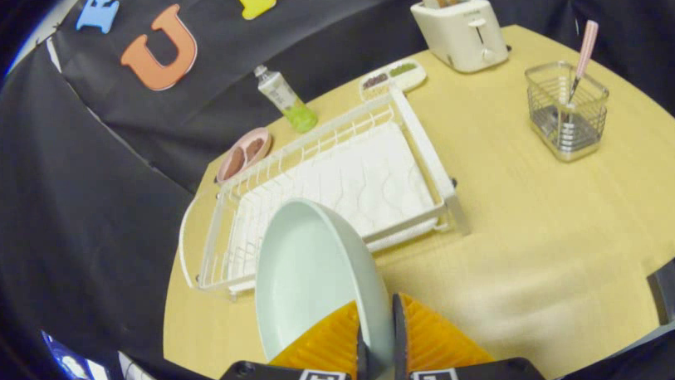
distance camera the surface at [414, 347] approximately 8.7 centimeters
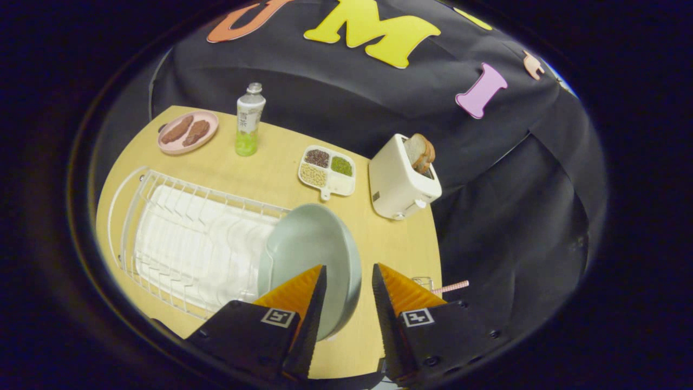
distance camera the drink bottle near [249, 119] approximately 29.1 centimeters
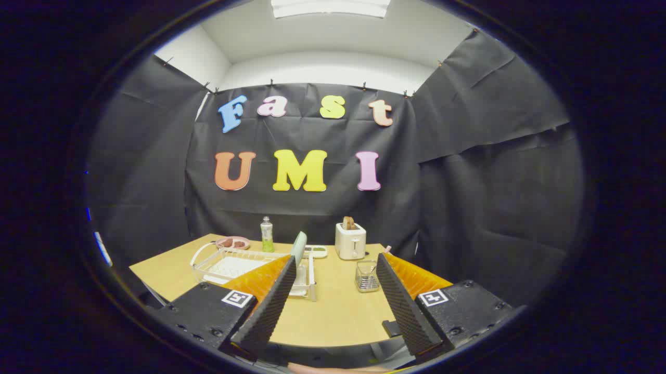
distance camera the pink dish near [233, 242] approximately 74.8 centimeters
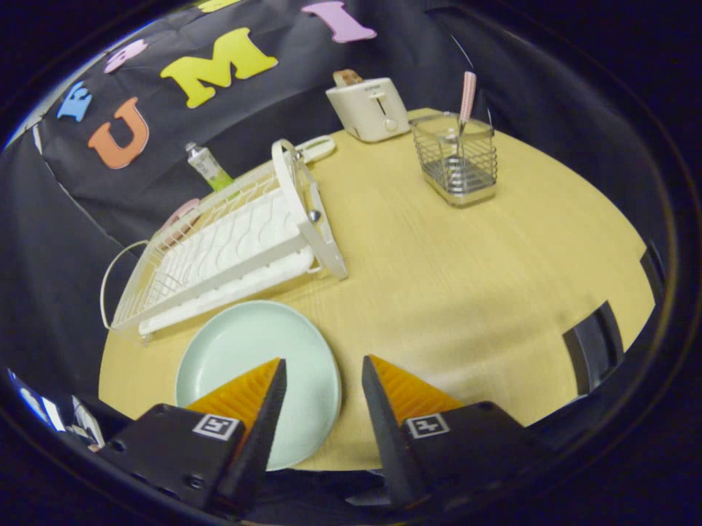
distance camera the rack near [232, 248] approximately 35.2 centimeters
